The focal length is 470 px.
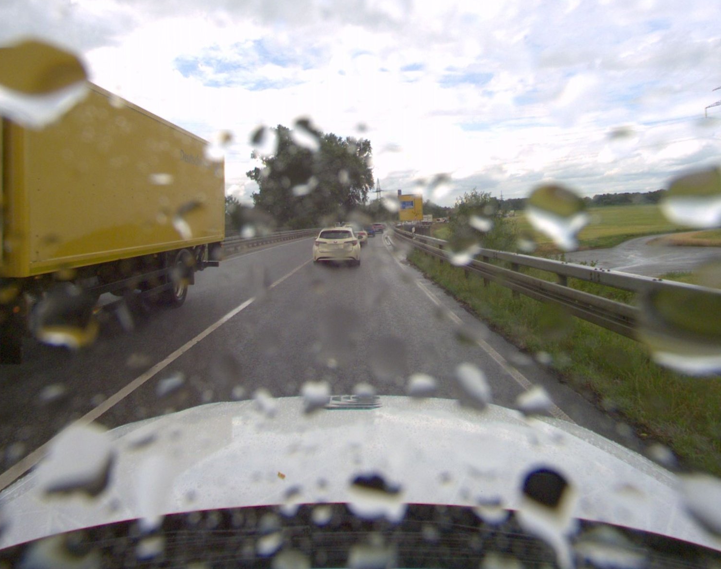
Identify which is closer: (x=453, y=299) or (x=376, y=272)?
(x=453, y=299)

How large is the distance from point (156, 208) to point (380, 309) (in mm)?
4187

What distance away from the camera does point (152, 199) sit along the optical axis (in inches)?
284

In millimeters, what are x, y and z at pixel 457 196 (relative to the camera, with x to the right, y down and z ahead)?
(4289, -3849, 20683)

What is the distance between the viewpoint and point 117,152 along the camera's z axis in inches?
236

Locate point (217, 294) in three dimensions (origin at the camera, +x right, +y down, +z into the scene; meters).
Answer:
(-3.17, 0.22, 10.36)

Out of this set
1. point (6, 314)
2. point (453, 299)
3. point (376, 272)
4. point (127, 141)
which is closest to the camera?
point (6, 314)

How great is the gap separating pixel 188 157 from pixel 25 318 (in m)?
4.76

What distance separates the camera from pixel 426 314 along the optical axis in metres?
8.07

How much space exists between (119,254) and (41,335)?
1.61 metres

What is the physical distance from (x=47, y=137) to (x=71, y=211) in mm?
849

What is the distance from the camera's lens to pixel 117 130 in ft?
19.8

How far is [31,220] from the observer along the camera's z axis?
4786mm

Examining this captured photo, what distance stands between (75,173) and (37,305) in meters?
1.54

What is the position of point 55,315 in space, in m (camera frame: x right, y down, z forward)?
(-3.53, 0.35, 5.33)

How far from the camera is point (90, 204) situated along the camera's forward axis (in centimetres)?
544

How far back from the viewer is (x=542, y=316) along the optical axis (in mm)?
7019

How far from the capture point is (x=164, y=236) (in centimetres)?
764

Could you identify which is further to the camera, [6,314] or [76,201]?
[76,201]

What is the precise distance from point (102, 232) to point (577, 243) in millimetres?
70050

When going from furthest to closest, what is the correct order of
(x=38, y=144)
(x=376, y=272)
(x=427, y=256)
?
(x=427, y=256)
(x=376, y=272)
(x=38, y=144)

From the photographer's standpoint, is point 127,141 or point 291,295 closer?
point 127,141

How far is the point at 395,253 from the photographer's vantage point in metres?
23.1
